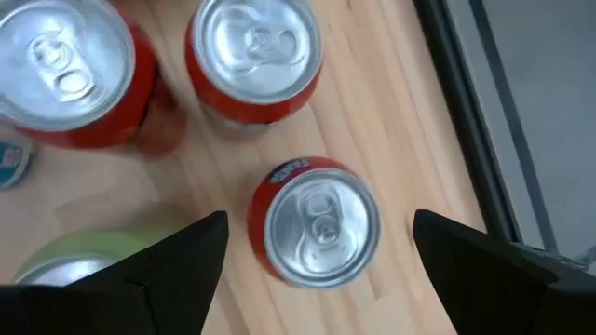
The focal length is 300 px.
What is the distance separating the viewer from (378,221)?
0.454 ft

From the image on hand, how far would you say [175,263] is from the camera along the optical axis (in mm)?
70

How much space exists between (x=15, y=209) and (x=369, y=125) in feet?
0.896

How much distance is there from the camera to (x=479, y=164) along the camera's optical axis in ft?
0.921

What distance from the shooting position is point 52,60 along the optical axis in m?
0.104

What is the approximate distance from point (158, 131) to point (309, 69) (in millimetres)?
96

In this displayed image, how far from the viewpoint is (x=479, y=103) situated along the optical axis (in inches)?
10.85

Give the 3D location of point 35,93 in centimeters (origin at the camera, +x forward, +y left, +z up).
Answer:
(10.4, 9.0, 2.6)

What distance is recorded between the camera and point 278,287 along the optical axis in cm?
24.6

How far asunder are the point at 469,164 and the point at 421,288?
126mm

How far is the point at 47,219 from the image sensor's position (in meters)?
0.208

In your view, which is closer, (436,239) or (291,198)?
(436,239)

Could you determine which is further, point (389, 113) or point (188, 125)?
point (389, 113)

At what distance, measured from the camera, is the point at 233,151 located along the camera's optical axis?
9.46 inches

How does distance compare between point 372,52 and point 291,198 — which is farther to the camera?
point 372,52

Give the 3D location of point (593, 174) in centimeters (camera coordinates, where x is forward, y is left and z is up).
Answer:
(107.3, -106.8, -1.8)

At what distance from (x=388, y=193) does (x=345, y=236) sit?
0.153 meters
